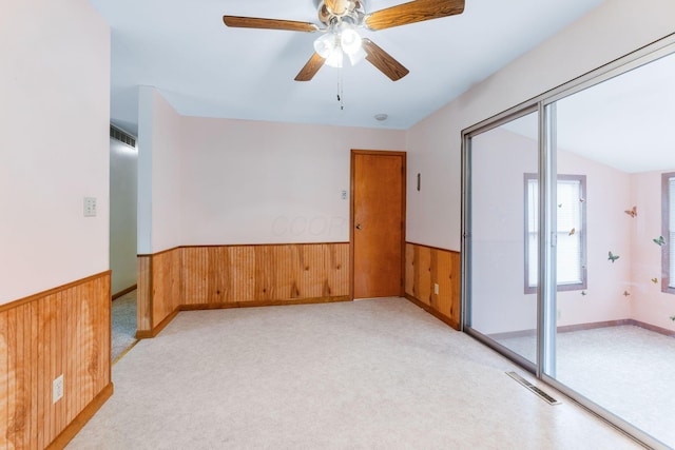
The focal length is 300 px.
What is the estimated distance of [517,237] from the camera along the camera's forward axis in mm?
2490

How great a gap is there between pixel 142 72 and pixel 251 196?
1726 millimetres

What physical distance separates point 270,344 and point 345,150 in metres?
2.65

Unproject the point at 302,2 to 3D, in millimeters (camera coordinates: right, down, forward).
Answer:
(-206, -1298, 1732)

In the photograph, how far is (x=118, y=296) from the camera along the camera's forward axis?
423 centimetres

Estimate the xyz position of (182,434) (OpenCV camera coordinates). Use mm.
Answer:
(-829, 1127, 1595)

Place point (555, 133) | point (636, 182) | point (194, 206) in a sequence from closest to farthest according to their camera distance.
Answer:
point (636, 182), point (555, 133), point (194, 206)

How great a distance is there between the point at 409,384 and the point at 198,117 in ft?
12.2

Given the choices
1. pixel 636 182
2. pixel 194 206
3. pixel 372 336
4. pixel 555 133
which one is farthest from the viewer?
pixel 194 206

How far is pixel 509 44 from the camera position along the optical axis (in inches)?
83.4

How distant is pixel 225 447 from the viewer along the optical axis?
151cm

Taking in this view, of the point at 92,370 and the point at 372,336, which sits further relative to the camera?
the point at 372,336

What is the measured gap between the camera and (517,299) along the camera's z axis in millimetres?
2486

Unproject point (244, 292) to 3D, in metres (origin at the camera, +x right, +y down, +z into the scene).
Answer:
(-1.21, 0.87, 3.84)

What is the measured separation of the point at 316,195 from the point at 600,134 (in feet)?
9.61

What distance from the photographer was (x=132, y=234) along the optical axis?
4.62m

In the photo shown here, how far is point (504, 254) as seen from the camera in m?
2.64

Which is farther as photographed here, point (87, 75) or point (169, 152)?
point (169, 152)

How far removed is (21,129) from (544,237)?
2.99 meters

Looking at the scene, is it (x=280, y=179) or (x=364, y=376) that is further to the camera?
(x=280, y=179)

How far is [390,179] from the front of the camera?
14.0 feet

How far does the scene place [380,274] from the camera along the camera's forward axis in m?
4.25

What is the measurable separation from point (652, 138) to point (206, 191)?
4.00m
